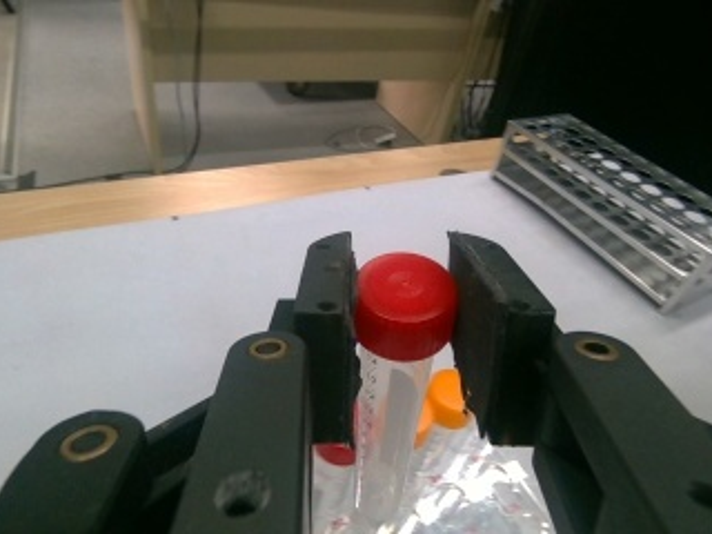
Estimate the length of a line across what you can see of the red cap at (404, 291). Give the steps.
Real size ~ 2.2 cm
Endpoints: (404, 254), (404, 359)
Size in pixels = 359 - 254 = 105 px
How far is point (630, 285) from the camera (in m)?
0.459
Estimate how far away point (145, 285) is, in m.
0.363
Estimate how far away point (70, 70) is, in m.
2.233
